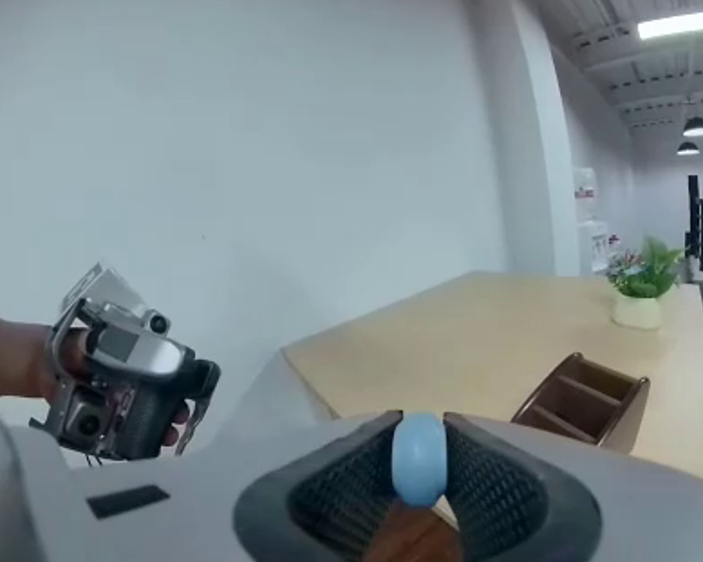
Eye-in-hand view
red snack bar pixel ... not found
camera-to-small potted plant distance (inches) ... 13.7
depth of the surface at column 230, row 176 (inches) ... 29.1
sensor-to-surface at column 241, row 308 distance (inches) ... 31.6
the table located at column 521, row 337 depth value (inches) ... 20.5
